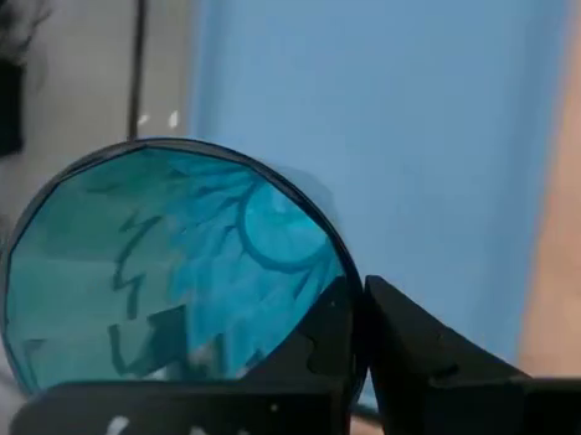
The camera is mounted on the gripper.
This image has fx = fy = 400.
| dist the point at (x=153, y=364) to the point at (x=169, y=62) (inches) | 18.3 |
| farthest of the point at (x=253, y=140) and the point at (x=474, y=129) | point at (x=253, y=140) |
| the point at (x=169, y=62) depth (inches) | 20.4 |
| the point at (x=386, y=244) depth estimate (inches) | 14.3 |
